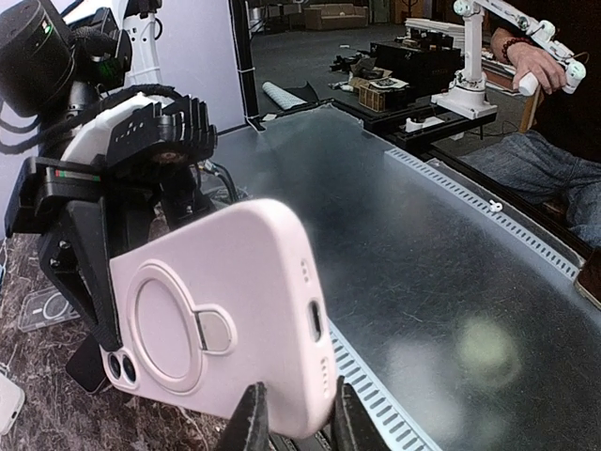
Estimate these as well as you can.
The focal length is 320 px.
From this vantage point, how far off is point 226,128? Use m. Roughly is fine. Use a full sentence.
From the viewpoint of this photo, point 226,128 is 0.81 metres away.

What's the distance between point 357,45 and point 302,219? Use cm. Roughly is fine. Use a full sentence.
A string stretched from point 357,45 to point 302,219 would measure 537 centimetres.

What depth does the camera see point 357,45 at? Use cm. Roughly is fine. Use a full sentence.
The estimated depth of point 357,45 from the camera is 480 centimetres.

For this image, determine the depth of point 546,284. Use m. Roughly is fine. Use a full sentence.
The distance between the lens and point 546,284 is 0.36 metres.

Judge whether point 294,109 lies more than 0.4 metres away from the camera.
yep

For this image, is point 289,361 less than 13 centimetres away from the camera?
yep

